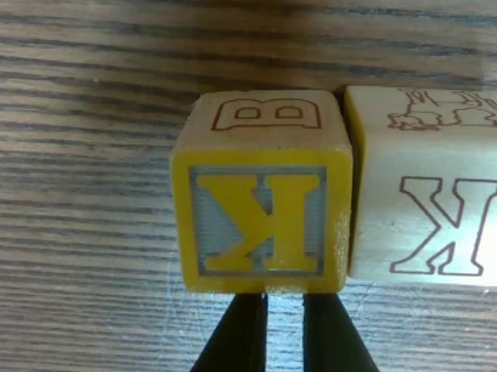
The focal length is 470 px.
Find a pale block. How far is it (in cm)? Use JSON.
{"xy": [454, 158], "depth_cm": 7.3}
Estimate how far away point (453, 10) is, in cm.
9.3
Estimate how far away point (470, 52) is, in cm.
9.6
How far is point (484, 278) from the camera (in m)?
0.082
